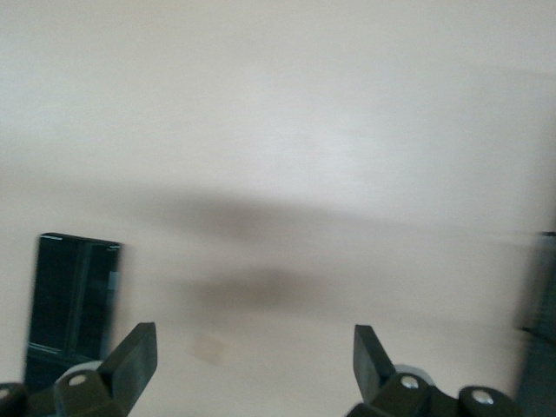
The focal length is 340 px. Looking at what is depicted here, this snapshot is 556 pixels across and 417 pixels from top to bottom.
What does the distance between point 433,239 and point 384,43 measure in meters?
0.175

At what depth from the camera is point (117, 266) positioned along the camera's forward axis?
300 millimetres

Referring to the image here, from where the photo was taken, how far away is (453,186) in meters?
0.294

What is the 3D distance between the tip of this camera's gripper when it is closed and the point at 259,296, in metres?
0.140

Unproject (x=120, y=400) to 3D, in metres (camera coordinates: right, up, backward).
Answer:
(-0.055, -0.066, -0.115)

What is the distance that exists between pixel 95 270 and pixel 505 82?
1.289 feet

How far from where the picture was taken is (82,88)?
28.7 centimetres

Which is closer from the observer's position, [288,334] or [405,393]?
[405,393]

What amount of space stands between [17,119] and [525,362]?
502mm

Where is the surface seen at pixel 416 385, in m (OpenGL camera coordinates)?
(0.041, -0.053, -0.101)

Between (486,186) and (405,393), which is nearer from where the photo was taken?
(405,393)

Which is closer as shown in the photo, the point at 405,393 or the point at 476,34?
the point at 405,393

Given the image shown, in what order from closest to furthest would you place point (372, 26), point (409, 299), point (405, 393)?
point (405, 393), point (372, 26), point (409, 299)

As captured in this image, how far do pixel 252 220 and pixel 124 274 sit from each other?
0.413 feet

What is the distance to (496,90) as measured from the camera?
0.286 metres

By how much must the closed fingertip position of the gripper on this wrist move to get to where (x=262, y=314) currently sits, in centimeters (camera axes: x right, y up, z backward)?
(-0.5, -3.4, -14.0)

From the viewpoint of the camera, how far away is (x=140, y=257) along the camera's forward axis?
0.300 metres

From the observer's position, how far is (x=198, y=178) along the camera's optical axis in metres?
0.293

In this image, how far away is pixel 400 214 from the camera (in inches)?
11.64

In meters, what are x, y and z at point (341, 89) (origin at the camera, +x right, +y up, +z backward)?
(0.053, 0.103, -0.286)

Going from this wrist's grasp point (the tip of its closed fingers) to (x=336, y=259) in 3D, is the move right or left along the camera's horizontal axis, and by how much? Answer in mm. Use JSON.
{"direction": "right", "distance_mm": 61}

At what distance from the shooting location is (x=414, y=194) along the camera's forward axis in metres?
0.294

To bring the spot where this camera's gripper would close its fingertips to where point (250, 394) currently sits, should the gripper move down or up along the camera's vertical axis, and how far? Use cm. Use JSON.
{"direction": "down", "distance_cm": 11.2}

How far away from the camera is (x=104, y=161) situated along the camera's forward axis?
292mm

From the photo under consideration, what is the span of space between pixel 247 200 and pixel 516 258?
246mm

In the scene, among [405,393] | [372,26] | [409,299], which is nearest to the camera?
[405,393]

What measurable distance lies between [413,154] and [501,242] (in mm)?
114
